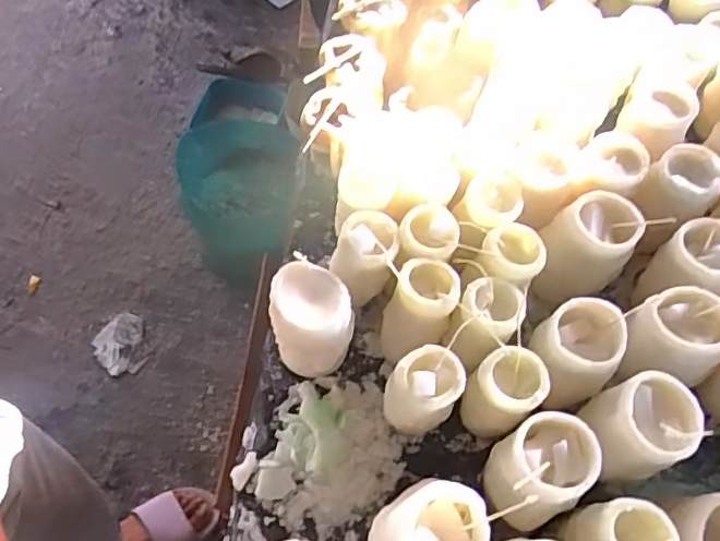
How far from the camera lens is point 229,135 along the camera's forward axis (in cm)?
126.0

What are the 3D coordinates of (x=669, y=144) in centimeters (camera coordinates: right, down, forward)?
(30.4, -12.4, 62.5)

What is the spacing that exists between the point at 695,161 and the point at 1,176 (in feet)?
4.436

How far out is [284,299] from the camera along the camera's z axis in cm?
50.0

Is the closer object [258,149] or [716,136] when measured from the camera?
[716,136]

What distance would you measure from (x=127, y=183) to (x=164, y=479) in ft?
2.115

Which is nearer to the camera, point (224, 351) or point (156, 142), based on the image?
point (224, 351)

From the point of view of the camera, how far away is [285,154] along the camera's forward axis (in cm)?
126.4

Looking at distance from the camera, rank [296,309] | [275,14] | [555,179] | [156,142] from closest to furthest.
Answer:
[296,309] < [555,179] < [156,142] < [275,14]

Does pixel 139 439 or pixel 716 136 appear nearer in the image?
pixel 716 136

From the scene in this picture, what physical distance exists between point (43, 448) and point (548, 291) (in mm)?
518

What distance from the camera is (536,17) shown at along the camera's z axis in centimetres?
71.9

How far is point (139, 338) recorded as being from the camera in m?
1.270

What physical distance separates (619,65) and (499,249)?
1.208ft

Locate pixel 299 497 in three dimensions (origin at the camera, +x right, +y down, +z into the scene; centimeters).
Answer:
(-5.0, 18.6, 51.9)

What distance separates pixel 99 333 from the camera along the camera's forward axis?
1.267 m

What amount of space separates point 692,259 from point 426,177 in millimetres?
251

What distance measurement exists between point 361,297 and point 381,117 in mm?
179

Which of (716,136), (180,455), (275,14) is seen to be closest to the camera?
(716,136)

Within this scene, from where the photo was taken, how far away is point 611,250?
54.8 cm

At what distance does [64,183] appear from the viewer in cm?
140.9

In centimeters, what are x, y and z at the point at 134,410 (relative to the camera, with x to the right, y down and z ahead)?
(-43.1, 26.8, 121.3)

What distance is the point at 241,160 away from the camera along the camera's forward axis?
126.7 centimetres
